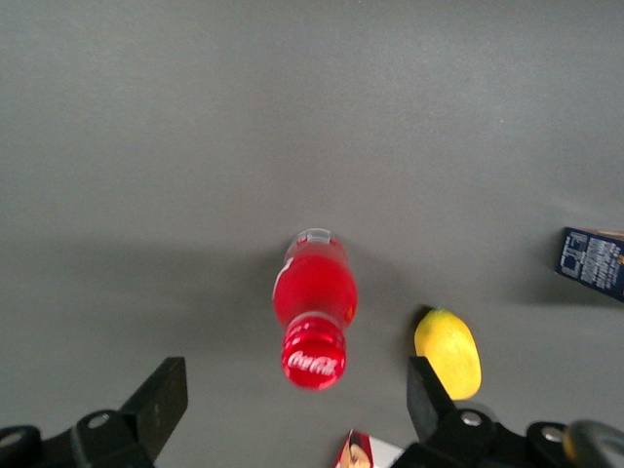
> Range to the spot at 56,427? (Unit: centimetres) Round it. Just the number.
36
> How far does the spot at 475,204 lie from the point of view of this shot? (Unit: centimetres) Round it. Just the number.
33
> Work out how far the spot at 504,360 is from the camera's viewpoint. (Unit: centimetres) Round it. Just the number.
35
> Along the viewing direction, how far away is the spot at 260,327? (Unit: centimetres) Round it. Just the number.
35
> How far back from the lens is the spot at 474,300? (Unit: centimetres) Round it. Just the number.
34
